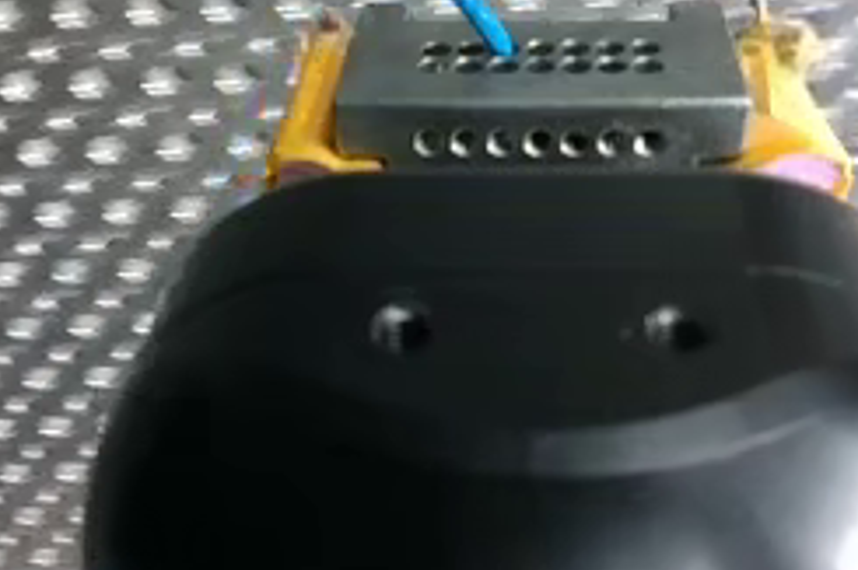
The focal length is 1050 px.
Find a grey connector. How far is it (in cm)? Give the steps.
Position in the image: (541, 96)
Opposite edges: (337, 85), (744, 85)
Apparent size = 744 - 337 = 407 px
Actual size ≈ 4.8 cm
Distance = focal length · actual size / apparent size = 1050 · 4.8 / 407 = 12.4 cm
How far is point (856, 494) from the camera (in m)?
0.07
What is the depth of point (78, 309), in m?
0.33
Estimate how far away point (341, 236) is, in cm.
8.7
